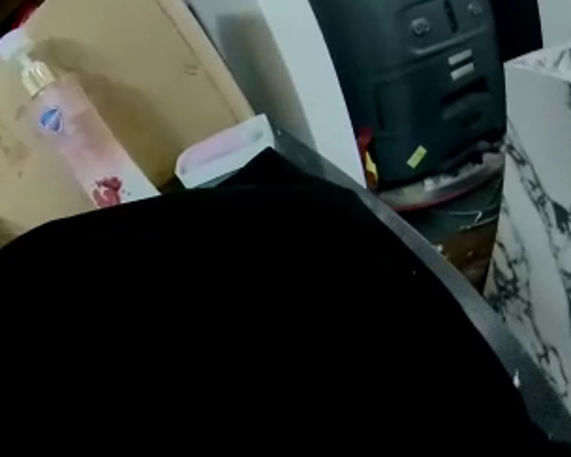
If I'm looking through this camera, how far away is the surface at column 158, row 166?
0.362 meters
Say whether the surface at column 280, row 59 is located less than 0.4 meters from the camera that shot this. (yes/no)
No
